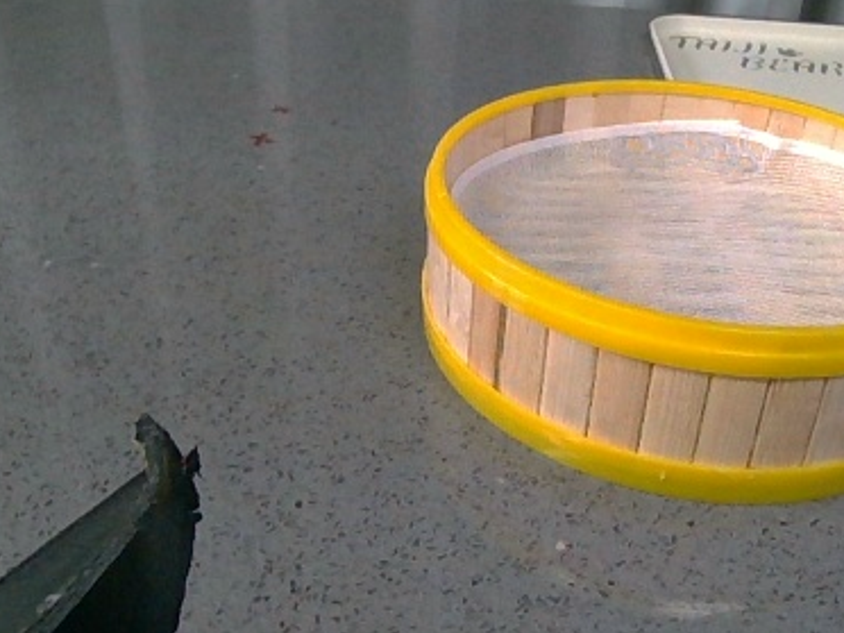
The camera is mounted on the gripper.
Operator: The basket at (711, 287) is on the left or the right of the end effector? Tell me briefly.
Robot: For alignment with the basket at (711, 287), the direction of travel is right.
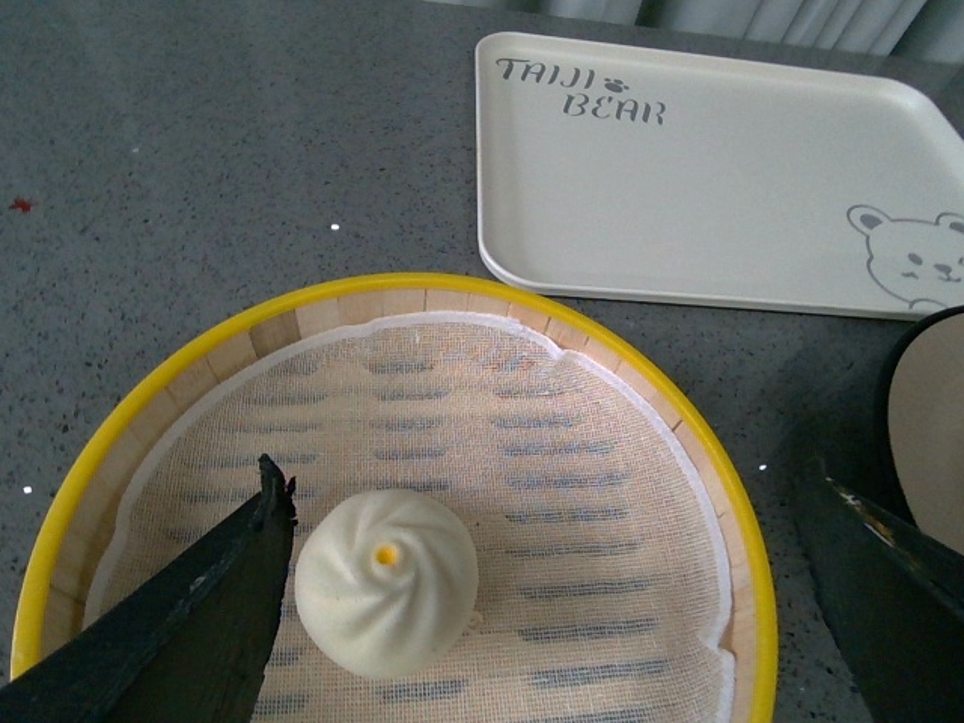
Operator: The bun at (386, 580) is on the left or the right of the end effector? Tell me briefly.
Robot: For alignment with the bun at (386, 580), the direction of travel is left.
